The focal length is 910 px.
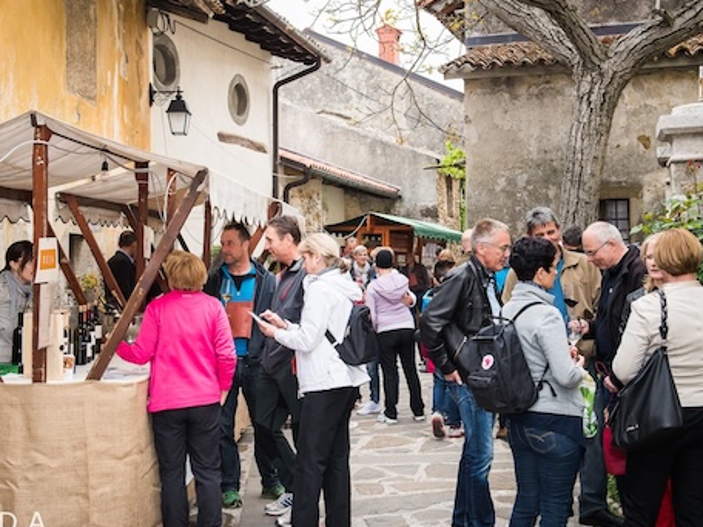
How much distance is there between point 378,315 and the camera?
372 inches

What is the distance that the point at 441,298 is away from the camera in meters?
4.87

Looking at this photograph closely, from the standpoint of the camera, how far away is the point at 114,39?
37.1 ft

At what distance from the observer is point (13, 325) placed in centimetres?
603

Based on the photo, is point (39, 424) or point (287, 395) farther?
point (287, 395)

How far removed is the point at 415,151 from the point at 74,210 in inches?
828

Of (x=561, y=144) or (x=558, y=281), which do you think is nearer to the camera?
(x=558, y=281)

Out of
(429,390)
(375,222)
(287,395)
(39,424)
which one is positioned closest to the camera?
(39,424)

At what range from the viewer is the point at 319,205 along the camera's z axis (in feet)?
75.2

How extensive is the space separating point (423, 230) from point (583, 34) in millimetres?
12993

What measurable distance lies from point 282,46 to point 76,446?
13.8 meters

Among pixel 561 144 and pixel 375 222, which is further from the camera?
pixel 375 222

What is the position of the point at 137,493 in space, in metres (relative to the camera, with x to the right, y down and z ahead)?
(-1.18, 1.28, 5.11)

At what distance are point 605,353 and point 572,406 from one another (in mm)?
1136

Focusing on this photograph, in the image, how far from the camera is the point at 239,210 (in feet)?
21.7

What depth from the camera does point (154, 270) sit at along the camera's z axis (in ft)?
17.2

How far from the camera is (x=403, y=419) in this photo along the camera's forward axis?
10169 millimetres

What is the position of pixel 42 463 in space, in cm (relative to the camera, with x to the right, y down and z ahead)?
(-163, 105, 487)

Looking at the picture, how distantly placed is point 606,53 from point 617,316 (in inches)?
189

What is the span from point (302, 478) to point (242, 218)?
2127 millimetres

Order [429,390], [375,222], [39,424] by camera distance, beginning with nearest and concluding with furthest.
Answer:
[39,424]
[429,390]
[375,222]

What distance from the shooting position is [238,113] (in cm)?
1719

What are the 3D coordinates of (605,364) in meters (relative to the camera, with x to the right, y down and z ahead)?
(1.49, 0.59, 5.32)
